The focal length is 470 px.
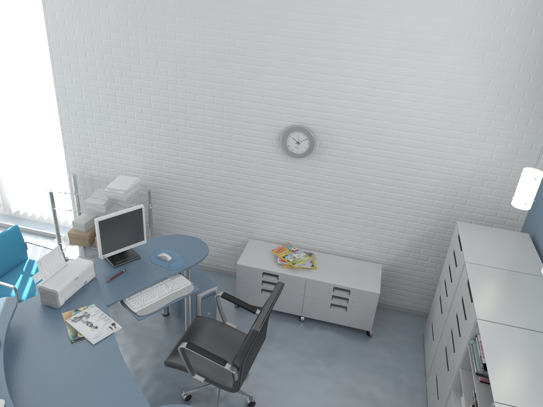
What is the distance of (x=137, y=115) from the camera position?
165 inches

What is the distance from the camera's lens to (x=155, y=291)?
10.9ft

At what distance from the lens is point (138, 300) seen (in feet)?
10.5

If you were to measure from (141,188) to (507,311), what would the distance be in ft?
10.4

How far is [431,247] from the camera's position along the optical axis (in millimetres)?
4065

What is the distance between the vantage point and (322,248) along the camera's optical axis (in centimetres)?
434

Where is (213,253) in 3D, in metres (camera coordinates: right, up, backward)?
(-0.58, -0.50, -4.67)

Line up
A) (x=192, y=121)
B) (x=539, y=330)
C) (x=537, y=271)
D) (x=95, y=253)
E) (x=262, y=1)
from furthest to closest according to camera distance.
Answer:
(x=95, y=253) > (x=192, y=121) > (x=262, y=1) > (x=537, y=271) > (x=539, y=330)

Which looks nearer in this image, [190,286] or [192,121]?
[190,286]

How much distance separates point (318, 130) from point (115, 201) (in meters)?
1.88

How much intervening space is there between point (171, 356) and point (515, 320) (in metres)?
2.14

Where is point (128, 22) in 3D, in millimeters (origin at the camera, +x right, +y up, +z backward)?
(-1166, 1472, -3822)

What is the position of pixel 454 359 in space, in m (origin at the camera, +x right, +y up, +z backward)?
(1.15, -0.99, -2.97)

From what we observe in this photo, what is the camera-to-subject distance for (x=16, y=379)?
8.30 feet

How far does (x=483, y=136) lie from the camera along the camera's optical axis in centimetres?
355

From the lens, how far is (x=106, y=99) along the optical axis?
13.7 ft

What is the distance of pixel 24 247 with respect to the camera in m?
4.01

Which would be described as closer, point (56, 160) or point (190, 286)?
point (190, 286)

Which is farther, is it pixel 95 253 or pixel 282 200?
pixel 95 253

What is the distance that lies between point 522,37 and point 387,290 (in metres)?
2.35

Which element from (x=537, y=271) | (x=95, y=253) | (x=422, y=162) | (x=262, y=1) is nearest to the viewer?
(x=537, y=271)

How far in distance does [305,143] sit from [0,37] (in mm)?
2974

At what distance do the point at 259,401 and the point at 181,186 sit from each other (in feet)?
6.67
